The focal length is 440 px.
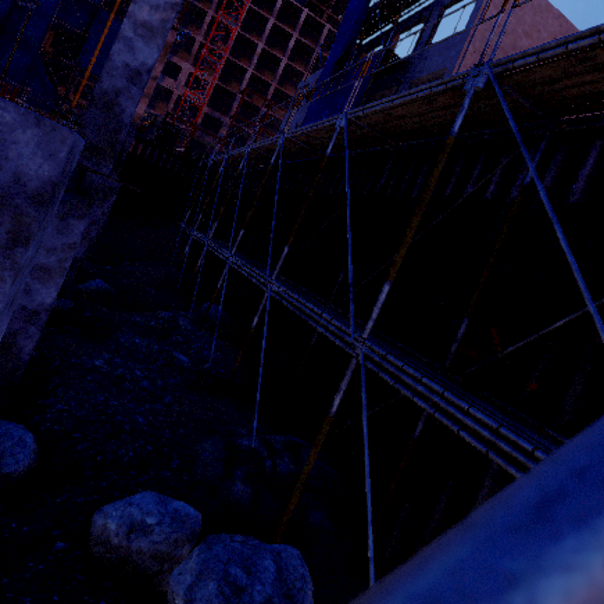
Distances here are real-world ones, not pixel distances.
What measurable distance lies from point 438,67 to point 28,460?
2096 centimetres

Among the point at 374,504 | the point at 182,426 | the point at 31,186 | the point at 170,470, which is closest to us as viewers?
the point at 31,186

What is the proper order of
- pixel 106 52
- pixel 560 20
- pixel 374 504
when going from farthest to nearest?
1. pixel 106 52
2. pixel 560 20
3. pixel 374 504

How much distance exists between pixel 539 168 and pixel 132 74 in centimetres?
628

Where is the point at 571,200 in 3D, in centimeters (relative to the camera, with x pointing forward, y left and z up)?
(571, -351, 133)

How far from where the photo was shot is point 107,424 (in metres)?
6.99

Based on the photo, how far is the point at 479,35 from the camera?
59.3 ft

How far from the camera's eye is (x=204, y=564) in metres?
3.23

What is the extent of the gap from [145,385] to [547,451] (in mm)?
7007

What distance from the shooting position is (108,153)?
6.67 metres

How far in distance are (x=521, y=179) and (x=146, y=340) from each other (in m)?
8.95

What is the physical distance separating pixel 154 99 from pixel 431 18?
5208 centimetres

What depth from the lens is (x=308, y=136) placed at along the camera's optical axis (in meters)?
12.0

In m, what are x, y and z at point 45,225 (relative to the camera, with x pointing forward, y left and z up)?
(2.61, 1.53, 0.46)

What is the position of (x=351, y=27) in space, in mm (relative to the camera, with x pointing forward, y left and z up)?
(24657, -2910, 16015)

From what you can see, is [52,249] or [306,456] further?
[306,456]

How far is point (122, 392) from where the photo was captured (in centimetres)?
825

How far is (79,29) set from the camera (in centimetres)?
5299

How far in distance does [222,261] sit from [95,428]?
14131mm

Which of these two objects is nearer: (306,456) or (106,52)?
(306,456)

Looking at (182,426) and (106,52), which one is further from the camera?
(106,52)

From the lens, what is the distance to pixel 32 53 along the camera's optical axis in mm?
51477

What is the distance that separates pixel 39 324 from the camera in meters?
6.92
